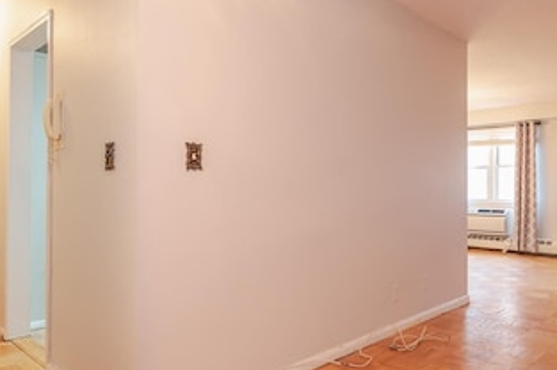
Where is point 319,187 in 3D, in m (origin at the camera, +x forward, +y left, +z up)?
(2.78, -0.25, -0.02)

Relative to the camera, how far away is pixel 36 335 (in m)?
3.42

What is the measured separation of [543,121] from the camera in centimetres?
728

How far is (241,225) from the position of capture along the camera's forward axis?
2357 millimetres

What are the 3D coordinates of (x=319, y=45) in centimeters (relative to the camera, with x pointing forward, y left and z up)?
(278, -25, 83)

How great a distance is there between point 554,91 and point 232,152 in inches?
231

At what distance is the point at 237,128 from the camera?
2343 millimetres

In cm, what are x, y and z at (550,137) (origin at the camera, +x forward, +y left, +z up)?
(720, -437, 76)

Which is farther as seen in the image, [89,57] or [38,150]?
[38,150]

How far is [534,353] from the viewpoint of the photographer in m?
2.88

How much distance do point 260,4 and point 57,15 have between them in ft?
3.75

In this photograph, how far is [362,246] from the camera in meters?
3.07

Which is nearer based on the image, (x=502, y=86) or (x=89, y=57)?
(x=89, y=57)

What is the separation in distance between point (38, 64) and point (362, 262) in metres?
2.70

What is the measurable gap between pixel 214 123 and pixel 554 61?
431cm

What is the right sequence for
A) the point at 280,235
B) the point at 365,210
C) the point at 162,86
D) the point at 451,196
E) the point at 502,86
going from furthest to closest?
the point at 502,86
the point at 451,196
the point at 365,210
the point at 280,235
the point at 162,86

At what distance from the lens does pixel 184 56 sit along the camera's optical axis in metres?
2.14

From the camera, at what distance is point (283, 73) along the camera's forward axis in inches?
101

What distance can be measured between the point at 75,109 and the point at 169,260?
1004 millimetres

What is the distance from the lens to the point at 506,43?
4.31 m

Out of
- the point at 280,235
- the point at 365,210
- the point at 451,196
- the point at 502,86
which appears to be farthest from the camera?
the point at 502,86

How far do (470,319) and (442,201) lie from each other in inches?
38.5

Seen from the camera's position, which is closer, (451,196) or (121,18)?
(121,18)
